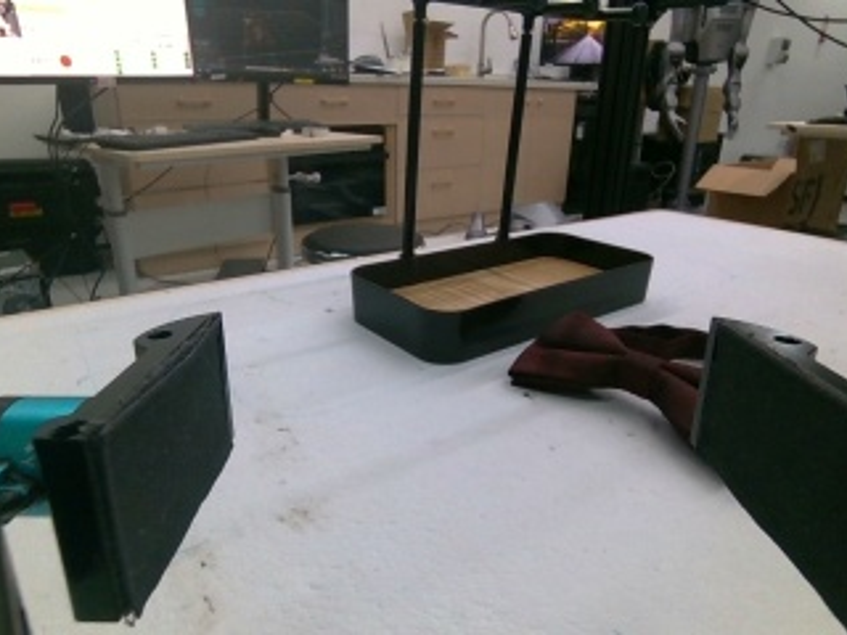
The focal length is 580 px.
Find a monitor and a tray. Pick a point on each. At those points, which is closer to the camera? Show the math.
Monitor: at (263, 41), depth ≈ 178.4 cm
Tray: at (543, 271), depth ≈ 43.3 cm
Depths: 43.3 < 178.4
Closer to the camera: tray
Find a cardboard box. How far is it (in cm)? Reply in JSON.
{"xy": [776, 191], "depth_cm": 201.5}
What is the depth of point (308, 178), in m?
2.661
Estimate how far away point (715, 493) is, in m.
0.208
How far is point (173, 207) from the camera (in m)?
1.795
